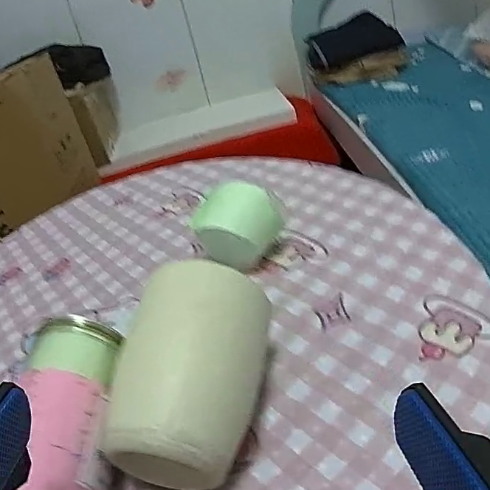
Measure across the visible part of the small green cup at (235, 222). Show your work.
Real size ≈ 6.0 cm
Endpoints: (205, 200), (269, 247)
Size in pixels = √((269 − 205)² + (247 − 200)²) = 79 px
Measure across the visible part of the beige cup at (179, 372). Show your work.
Real size ≈ 7.3 cm
Endpoints: (120, 357), (258, 393)
Size in pixels = √((258 − 120)² + (393 − 357)²) = 143 px
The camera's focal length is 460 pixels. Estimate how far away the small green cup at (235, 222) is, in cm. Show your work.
Depth = focal length × real size / size in pixels = 460 × 6.0 / 79 = 34.9 cm
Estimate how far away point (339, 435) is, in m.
0.226
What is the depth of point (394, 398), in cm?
23.2
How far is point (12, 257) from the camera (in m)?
0.490
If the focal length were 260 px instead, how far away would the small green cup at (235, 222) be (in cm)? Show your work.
Depth = focal length × real size / size in pixels = 260 × 6.0 / 79 = 19.7 cm
